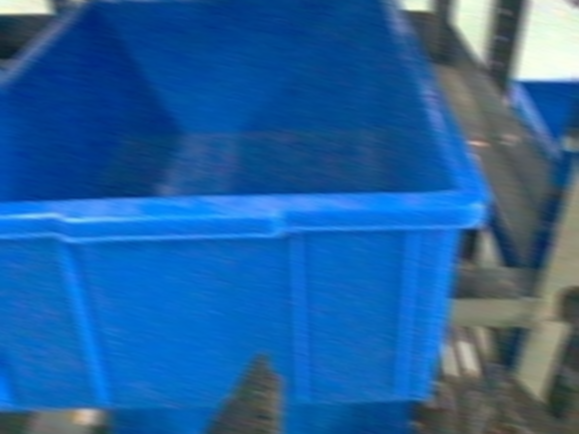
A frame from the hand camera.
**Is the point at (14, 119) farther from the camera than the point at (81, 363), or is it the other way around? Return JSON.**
{"estimate": "point at (14, 119)"}

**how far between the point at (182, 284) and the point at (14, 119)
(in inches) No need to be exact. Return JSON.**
{"estimate_in": 10}

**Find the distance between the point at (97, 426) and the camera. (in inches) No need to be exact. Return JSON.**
{"estimate_in": 50}

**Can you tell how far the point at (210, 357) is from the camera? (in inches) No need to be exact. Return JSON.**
{"estimate_in": 17}

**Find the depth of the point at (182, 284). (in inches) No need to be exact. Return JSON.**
{"estimate_in": 16}

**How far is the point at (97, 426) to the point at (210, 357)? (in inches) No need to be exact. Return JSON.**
{"estimate_in": 36}

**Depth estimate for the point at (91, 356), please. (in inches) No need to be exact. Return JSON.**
{"estimate_in": 17}

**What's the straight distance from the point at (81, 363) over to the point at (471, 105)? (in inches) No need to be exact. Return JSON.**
{"estimate_in": 28}

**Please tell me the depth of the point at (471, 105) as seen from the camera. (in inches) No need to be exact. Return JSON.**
{"estimate_in": 39}

